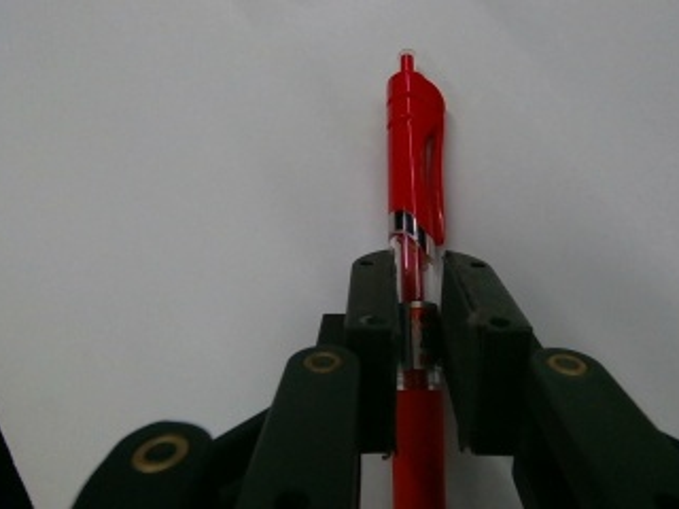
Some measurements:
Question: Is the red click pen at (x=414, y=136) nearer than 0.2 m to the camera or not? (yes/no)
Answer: Yes

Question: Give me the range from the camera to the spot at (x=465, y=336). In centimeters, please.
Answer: 7.3 cm

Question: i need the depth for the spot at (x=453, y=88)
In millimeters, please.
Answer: 137 mm

